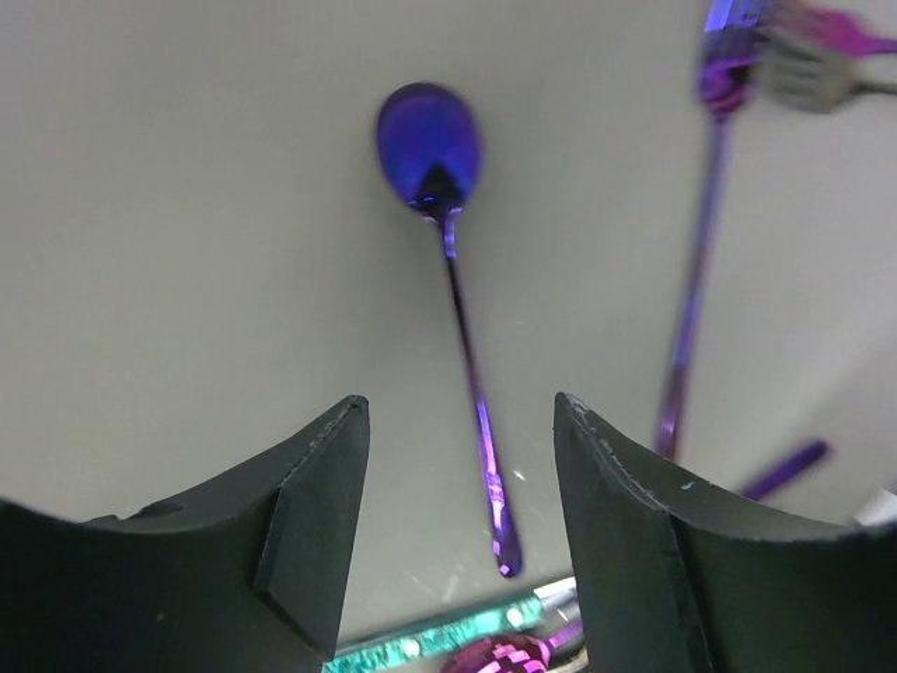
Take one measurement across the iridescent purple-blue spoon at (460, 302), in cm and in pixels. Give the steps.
True size ≈ 21.0 cm
Opposite edges: (416, 83), (515, 575)
Size in pixels = √((515 − 416)² + (575 − 83)²) = 502 px
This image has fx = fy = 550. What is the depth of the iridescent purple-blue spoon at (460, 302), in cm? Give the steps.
Distance = focal length × true size ÷ size in pixels = 550 × 21.0 ÷ 502 = 23.0 cm
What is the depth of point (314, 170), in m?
0.21
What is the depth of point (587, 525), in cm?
10.8
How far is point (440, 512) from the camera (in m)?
0.23
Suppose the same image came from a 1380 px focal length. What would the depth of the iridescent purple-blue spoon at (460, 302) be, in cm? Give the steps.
Distance = focal length × true size ÷ size in pixels = 1380 × 21.0 ÷ 502 = 57.7 cm
